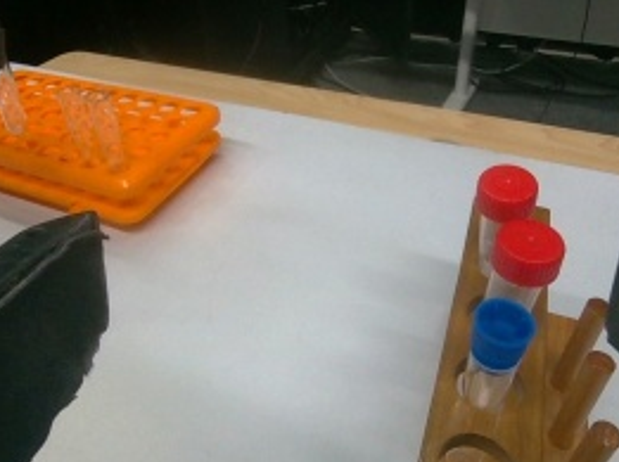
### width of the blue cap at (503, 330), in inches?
From the image, the width of the blue cap at (503, 330) is estimated at 0.6 in.

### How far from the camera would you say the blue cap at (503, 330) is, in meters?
Relative to the camera, the blue cap at (503, 330) sits at a depth of 0.145 m.

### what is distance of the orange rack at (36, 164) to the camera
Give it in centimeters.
Looking through the camera, the orange rack at (36, 164) is about 37.4 cm away.

